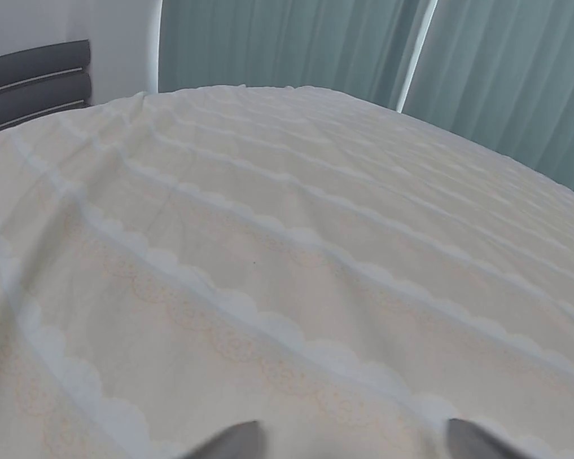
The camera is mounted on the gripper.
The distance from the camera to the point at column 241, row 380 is 0.116 m.
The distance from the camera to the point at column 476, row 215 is 0.301 m.
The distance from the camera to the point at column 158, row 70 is 1.851 m.
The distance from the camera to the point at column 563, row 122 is 0.833 m.
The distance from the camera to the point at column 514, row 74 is 0.886 m.
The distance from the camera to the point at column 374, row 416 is 0.104 m.
